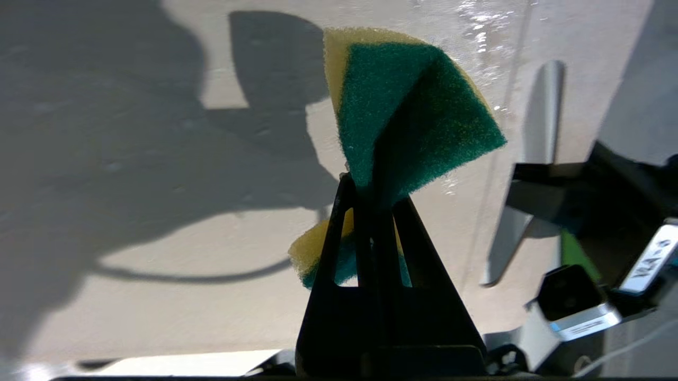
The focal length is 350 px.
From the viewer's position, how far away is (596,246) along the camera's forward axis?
0.664ft

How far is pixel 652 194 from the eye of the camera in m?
0.172

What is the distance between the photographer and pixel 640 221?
17.3 cm

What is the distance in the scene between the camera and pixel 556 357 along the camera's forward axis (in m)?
0.814
